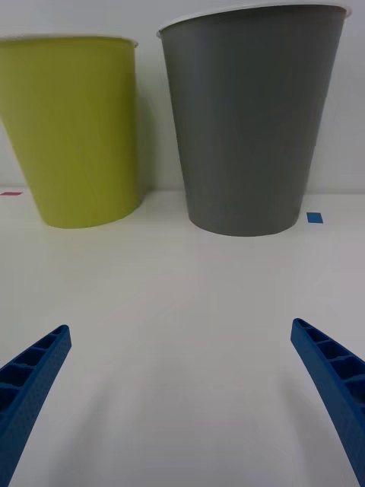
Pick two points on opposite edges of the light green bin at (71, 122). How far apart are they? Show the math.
Real size ≈ 22.9 cm
Edges: (67, 37), (70, 227)
Size in the image = √((70 − 67)² + (227 − 37)²) = 190 px
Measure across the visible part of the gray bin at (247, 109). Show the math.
Real size ≈ 23.8 cm
Edges: (251, 8), (287, 228)
Size in the image = √((287 − 251)² + (228 − 8)²) = 223 px
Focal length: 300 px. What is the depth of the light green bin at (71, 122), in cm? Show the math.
Distance = focal length × real size / size in the image = 300 × 22.9 / 190 = 36.2 cm
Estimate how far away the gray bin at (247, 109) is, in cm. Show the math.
Distance = focal length × real size / size in the image = 300 × 23.8 / 223 = 32.0 cm
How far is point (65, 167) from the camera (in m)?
0.383
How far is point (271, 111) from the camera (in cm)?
29.7
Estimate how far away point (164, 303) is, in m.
0.270
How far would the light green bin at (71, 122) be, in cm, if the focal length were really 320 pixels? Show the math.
Distance = focal length × real size / size in the image = 320 × 22.9 / 190 = 38.6 cm
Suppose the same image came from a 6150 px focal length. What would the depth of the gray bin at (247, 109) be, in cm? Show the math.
Distance = focal length × real size / size in the image = 6150 × 23.8 / 223 = 656.4 cm
